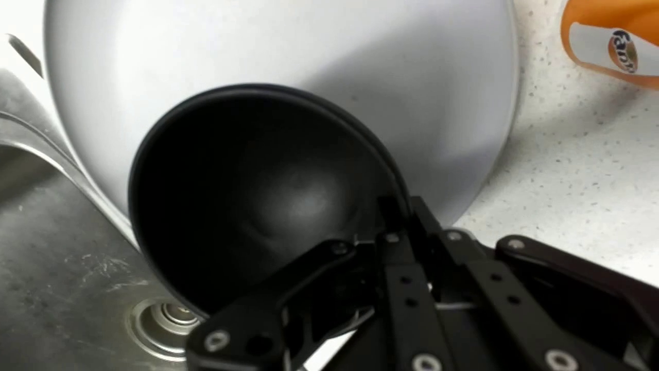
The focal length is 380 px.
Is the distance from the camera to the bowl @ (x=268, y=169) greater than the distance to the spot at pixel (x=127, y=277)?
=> no
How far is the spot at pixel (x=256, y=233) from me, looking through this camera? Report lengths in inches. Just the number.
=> 8.3
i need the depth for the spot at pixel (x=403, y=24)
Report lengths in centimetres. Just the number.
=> 20.6
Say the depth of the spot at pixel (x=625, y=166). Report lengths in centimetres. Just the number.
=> 24.2
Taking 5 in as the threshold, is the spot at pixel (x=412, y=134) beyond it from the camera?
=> yes
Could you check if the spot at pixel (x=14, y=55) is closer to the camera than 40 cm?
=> yes
